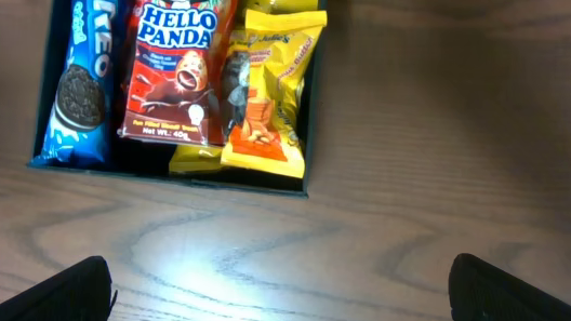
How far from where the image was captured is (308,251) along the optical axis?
313mm

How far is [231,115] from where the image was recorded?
25.8cm

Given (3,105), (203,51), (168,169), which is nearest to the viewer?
(203,51)

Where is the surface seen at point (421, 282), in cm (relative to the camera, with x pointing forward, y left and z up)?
(31.0, -11.8, -10.6)

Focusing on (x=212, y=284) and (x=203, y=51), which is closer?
(x=203, y=51)

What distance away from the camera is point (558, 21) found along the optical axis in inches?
12.30

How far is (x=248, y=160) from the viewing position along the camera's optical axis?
0.246 m

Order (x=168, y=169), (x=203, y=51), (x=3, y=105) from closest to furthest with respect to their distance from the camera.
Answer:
1. (x=203, y=51)
2. (x=168, y=169)
3. (x=3, y=105)

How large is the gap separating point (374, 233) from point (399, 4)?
207 mm

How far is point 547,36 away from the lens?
31.2 centimetres

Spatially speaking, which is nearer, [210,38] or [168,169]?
[210,38]

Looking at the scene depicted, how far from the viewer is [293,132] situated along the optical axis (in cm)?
23.4

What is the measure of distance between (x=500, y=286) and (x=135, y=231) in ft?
1.000

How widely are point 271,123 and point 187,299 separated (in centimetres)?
18.9

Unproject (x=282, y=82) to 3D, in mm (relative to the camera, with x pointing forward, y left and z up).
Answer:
(240, 2, 53)

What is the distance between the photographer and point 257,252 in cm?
31.4

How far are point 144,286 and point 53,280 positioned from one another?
26.5cm

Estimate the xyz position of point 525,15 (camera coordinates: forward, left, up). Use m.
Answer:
(0.313, -0.213, 0.129)

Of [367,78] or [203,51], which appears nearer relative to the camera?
[203,51]

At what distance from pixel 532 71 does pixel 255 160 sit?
0.260 meters

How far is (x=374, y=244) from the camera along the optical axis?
312mm

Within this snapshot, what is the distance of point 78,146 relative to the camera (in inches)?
9.27

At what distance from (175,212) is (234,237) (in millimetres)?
58
